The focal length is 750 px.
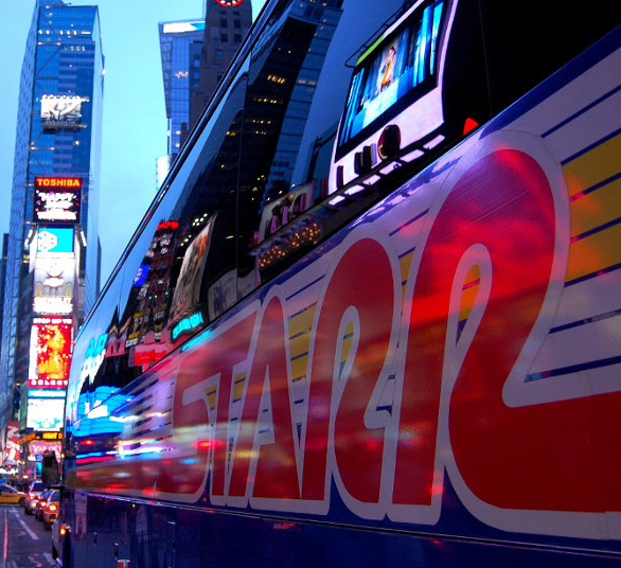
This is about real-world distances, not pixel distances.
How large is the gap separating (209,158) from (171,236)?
2.92 feet

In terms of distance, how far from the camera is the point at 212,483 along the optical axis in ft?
12.5

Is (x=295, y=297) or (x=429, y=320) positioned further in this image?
(x=295, y=297)

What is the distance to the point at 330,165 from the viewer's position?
9.52 ft

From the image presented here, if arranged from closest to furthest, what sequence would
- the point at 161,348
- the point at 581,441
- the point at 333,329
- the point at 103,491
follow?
the point at 581,441 → the point at 333,329 → the point at 161,348 → the point at 103,491

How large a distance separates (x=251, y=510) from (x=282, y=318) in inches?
34.5

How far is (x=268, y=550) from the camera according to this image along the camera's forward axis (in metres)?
3.10

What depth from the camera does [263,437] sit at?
320 centimetres

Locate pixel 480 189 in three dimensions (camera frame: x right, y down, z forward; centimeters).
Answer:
(45, -25, 196)

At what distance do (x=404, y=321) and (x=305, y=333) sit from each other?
0.71 metres

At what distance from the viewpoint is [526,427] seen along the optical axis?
1694 mm

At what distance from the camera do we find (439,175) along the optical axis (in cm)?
217

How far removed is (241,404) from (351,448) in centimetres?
112

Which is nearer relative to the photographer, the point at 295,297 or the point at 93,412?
the point at 295,297

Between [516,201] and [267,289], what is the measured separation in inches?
66.8

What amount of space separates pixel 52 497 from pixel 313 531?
27.8 metres

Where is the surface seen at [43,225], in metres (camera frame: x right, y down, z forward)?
(-25.45, -5.63, 71.78)

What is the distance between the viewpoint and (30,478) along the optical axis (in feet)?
246

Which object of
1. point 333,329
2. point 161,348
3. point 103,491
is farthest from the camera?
point 103,491

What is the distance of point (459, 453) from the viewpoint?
192 cm

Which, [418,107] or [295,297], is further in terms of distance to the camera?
[295,297]

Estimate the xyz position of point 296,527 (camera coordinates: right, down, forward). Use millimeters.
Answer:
(-53, 915, 2838)

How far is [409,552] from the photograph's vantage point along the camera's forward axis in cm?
209
